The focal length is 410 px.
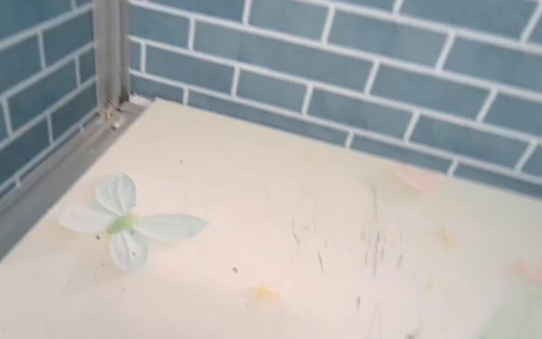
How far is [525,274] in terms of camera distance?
1.251 ft

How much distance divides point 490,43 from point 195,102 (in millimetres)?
334

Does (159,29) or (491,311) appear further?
(159,29)

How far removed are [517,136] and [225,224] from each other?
13.82 inches

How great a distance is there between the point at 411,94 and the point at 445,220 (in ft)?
0.48

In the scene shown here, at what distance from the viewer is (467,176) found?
530 millimetres

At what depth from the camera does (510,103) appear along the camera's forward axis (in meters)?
0.49

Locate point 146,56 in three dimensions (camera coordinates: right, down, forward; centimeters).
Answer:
(-16.5, -13.6, 52.6)

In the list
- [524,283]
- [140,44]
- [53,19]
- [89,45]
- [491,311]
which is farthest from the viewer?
[140,44]

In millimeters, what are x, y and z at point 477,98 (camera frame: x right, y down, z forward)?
(219, -69, 490)

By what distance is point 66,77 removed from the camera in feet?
1.46

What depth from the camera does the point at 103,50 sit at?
0.50 meters

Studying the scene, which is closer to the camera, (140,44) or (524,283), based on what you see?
(524,283)

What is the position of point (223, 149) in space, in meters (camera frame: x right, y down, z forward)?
(-0.055, -0.018, 0.442)

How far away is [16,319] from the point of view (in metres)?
0.23

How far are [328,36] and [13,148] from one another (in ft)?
1.17

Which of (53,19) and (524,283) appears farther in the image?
(53,19)

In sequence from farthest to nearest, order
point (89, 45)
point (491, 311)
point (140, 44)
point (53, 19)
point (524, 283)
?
point (140, 44), point (89, 45), point (53, 19), point (524, 283), point (491, 311)

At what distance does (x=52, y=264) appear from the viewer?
0.899 feet

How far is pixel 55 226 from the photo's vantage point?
303 mm

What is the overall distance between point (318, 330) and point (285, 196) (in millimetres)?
141

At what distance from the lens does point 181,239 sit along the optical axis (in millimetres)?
323

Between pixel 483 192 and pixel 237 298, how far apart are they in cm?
32.2
